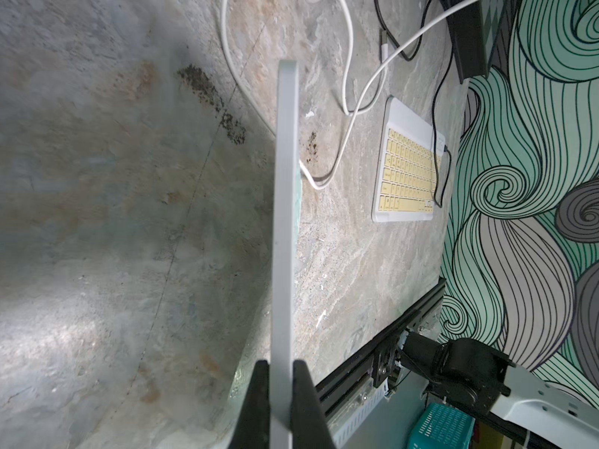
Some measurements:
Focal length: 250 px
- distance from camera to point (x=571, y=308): 587mm
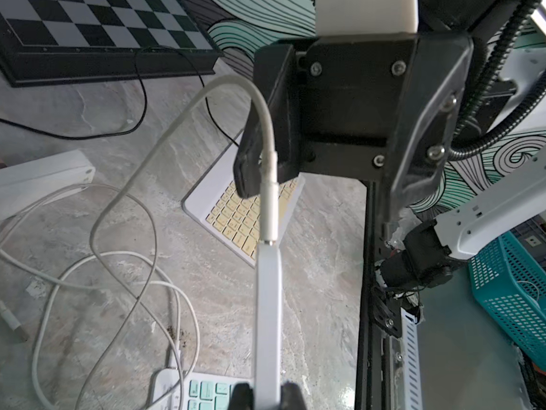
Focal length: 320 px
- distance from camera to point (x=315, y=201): 617mm
